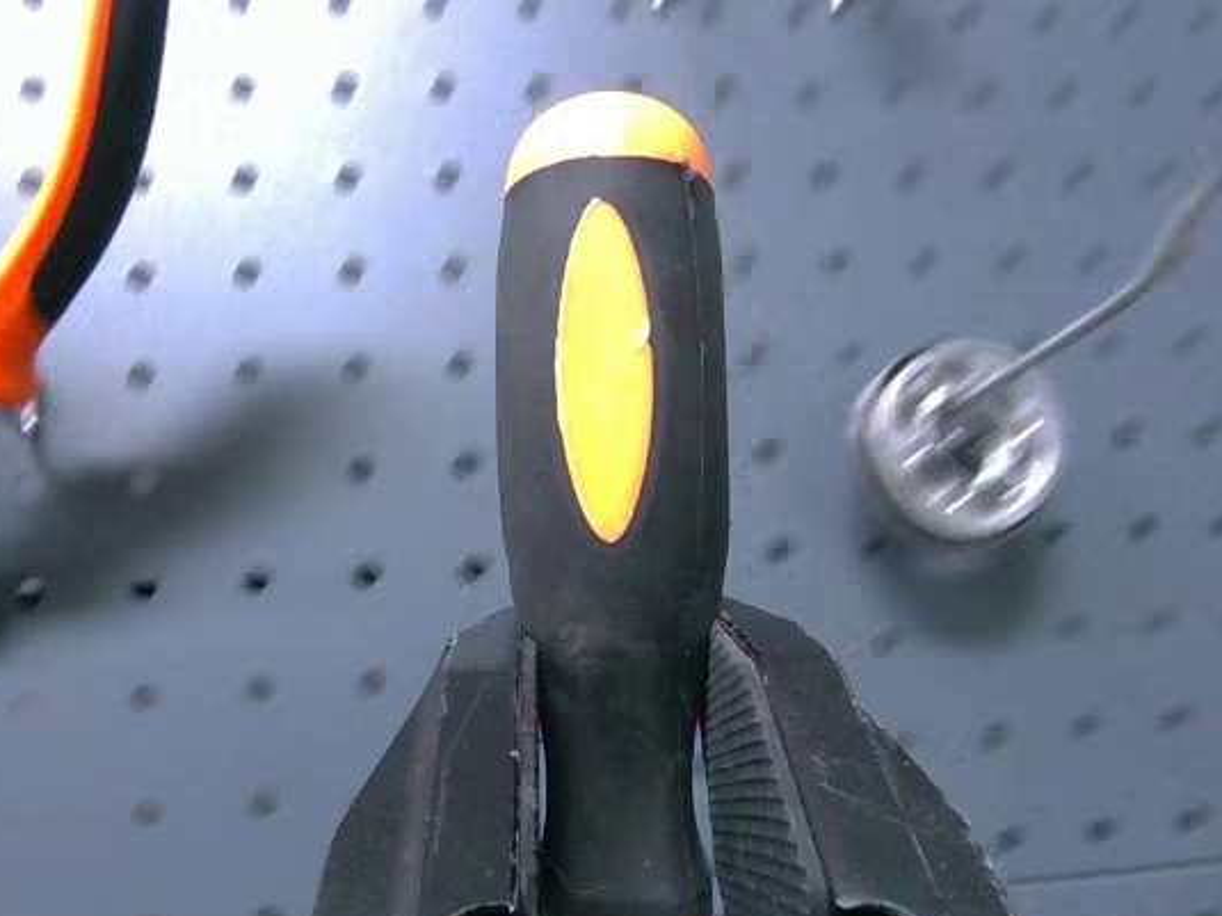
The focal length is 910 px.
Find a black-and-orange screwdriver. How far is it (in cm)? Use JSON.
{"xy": [606, 480], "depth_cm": 8.5}
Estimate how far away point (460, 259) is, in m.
0.232
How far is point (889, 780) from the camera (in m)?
0.068
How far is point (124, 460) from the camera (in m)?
0.212
